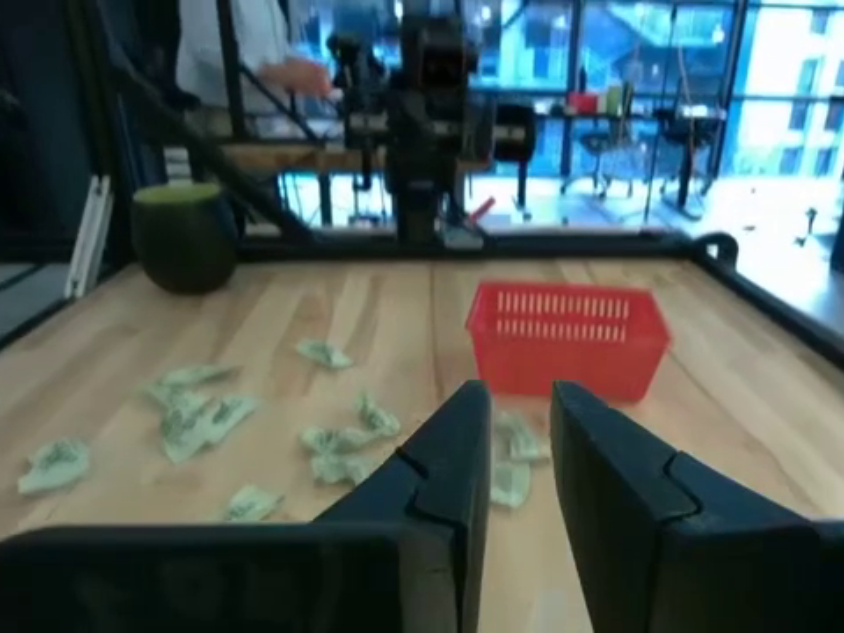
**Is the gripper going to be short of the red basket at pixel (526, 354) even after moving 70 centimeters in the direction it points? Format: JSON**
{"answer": false}

